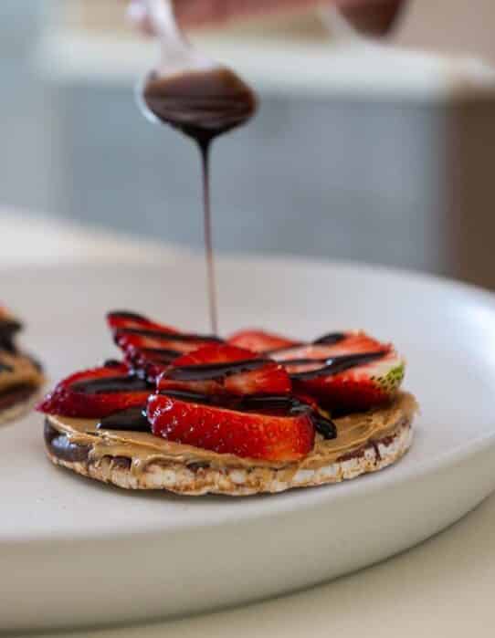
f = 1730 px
> Longest visible extent of the sliced strawberry at (231, 429) in cm? Number only.
3.9
> Can you tell how far the sliced strawberry at (231, 429) is from the camera in cm? Number only.
39.9
> Tell me the actual length of the strawberry slice with green stem at (337, 369). Measure in cm. Number only.
4.4
> Looking at this photo, what's the depth of the strawberry slice with green stem at (337, 369) in cm? Number only.
43.3
